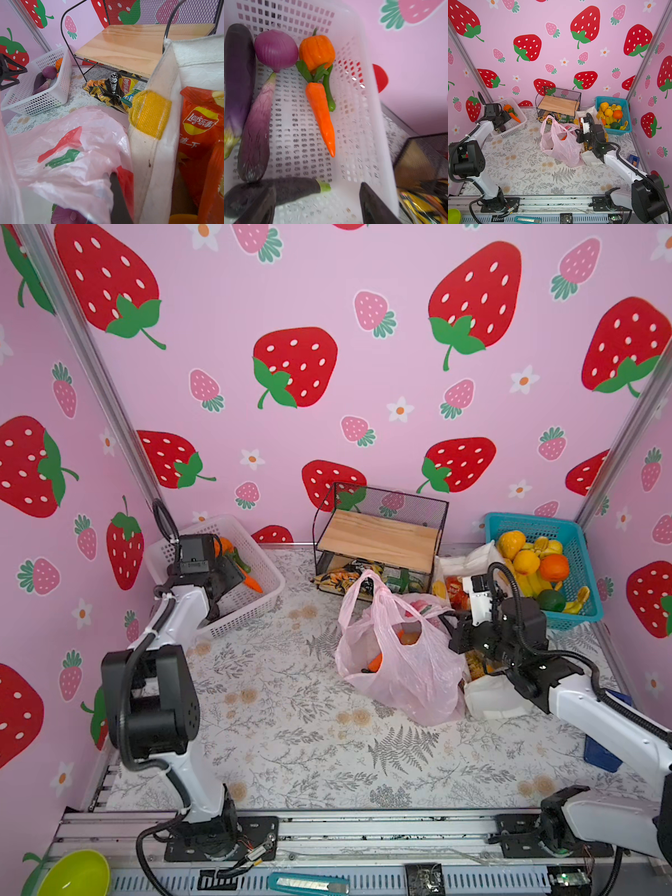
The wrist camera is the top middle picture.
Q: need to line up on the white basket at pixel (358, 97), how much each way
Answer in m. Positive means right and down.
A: (0.073, -0.018)
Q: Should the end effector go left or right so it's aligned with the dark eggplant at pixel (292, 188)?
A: left
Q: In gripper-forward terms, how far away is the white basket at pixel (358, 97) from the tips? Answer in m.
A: 0.152
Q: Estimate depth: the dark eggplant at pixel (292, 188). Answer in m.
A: 0.187
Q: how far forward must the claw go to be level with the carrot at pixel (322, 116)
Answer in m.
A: 0.151
